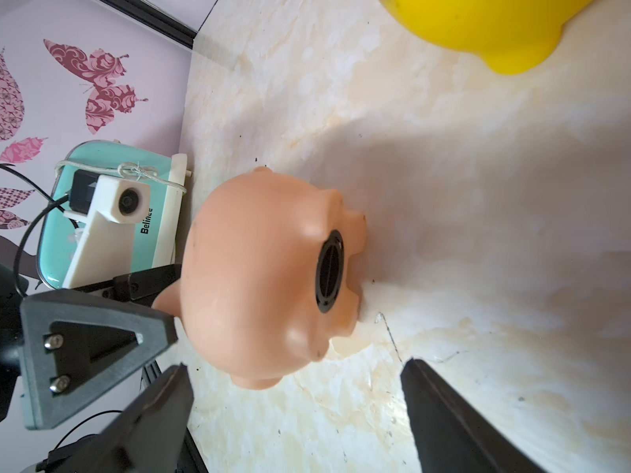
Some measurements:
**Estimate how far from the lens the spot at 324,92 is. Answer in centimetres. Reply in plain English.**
From where the picture was taken, the spot at 324,92 is about 24 centimetres away.

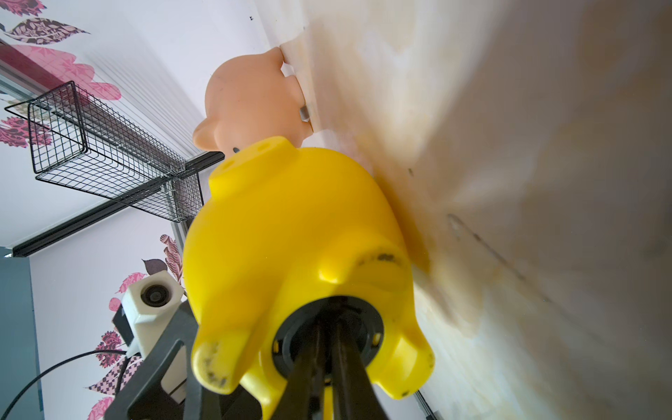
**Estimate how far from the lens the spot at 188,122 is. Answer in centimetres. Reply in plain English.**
From where the picture was taken, the spot at 188,122 is about 63 centimetres away.

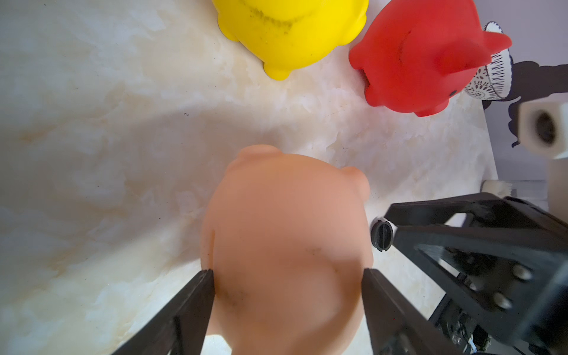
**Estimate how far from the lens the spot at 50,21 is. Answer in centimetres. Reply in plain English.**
From where the picture was taken, the spot at 50,21 is about 12 centimetres away.

